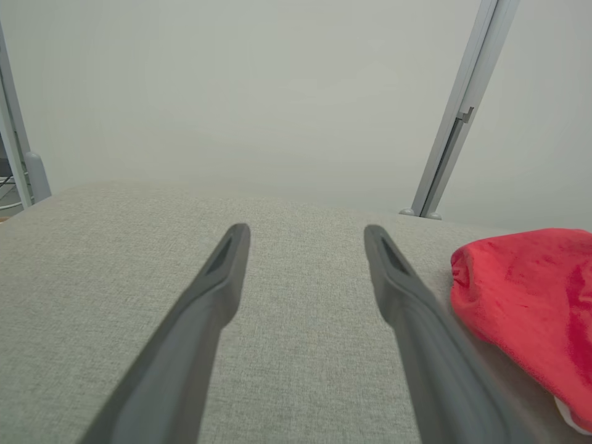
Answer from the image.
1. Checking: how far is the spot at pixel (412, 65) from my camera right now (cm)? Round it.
59cm
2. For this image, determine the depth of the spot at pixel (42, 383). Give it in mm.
193mm
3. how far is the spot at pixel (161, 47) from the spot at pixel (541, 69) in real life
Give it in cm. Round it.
78cm
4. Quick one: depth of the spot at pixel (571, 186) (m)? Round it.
0.67m
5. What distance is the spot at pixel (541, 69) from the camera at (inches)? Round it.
22in
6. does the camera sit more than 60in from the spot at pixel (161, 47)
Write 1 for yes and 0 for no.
0
